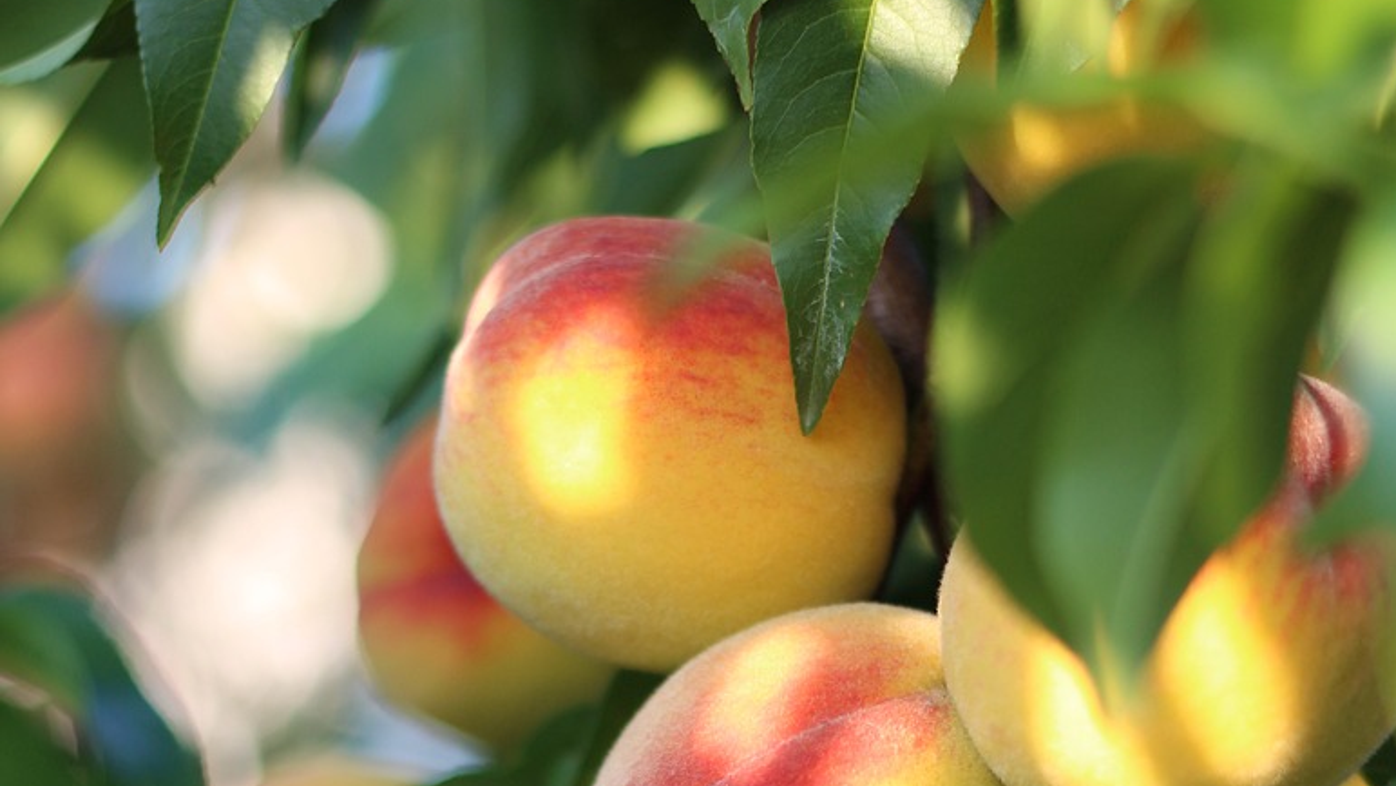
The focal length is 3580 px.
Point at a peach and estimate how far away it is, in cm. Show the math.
Position in the image: (658, 442)
Edges: (462, 335), (884, 567)
Size in the image = √((884 − 462)² + (567 − 335)²) = 482 px
True size ≈ 6.8 cm
Distance = focal length × true size ÷ size in the image = 3580 × 6.8 ÷ 482 = 50.5 cm
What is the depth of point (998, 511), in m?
0.366
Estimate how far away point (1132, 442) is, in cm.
34.3
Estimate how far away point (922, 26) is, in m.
0.466
